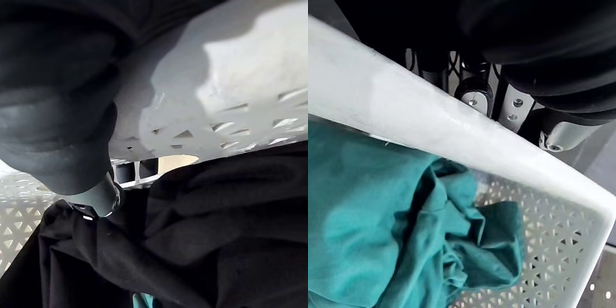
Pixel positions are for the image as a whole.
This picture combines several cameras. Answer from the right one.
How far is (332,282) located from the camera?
0.265 ft

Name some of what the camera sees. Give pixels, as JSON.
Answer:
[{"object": "teal cloth", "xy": [370, 218]}]

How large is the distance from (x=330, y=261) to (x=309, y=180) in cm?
3.9

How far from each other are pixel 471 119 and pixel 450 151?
0.01 m

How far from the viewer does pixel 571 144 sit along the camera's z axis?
0.09m

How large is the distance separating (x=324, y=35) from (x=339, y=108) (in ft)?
0.06

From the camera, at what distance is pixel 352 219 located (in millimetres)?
87

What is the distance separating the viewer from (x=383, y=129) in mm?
59

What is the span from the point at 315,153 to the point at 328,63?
67mm

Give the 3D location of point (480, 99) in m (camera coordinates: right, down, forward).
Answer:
(0.007, -0.022, 0.078)

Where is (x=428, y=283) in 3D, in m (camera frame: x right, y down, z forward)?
(-0.022, 0.086, 0.124)

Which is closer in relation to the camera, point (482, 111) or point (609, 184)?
point (482, 111)

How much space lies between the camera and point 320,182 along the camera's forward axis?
0.09 metres

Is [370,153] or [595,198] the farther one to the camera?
[595,198]

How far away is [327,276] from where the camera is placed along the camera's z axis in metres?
0.08

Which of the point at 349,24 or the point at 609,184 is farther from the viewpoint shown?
the point at 609,184

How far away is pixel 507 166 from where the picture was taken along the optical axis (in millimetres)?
83

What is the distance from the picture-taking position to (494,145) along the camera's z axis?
7.4cm
